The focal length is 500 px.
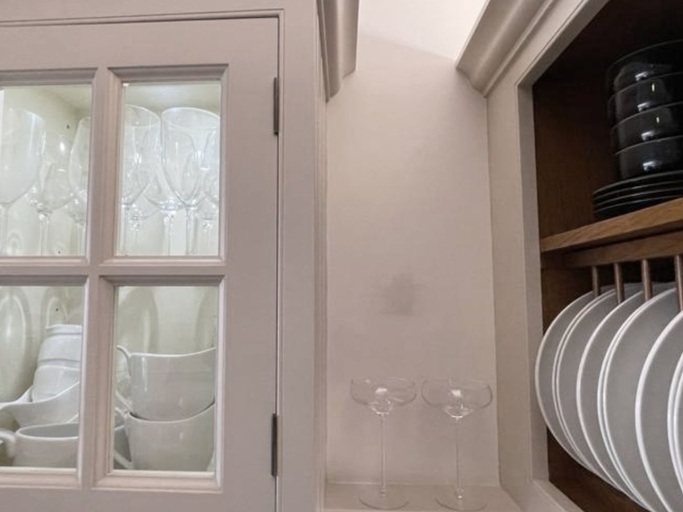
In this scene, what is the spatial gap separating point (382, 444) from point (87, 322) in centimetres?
58

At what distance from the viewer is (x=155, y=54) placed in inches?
25.5

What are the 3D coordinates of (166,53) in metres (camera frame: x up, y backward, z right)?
(0.26, -0.65, -0.23)

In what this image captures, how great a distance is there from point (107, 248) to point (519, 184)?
633 millimetres

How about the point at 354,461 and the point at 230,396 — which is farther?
the point at 354,461

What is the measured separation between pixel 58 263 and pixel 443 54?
82 centimetres

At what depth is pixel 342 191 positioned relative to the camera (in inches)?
39.9

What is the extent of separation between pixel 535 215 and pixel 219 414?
1.89 feet

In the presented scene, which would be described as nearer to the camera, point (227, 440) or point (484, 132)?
point (227, 440)

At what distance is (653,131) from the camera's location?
0.65 metres

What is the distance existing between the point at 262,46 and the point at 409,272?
0.52 m

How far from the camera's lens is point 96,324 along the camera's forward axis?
613 millimetres

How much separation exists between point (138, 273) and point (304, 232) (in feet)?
0.70

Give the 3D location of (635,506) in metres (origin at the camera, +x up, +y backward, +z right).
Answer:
(-0.34, -0.70, 0.40)

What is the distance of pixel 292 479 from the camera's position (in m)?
0.59

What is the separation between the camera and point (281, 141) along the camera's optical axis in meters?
0.63

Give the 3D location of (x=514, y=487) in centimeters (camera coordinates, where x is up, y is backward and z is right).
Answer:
(-40, -87, 30)

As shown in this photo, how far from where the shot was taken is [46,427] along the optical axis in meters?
0.64

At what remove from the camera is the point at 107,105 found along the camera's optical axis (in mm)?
649

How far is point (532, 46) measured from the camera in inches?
31.1

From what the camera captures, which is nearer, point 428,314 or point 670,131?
point 670,131
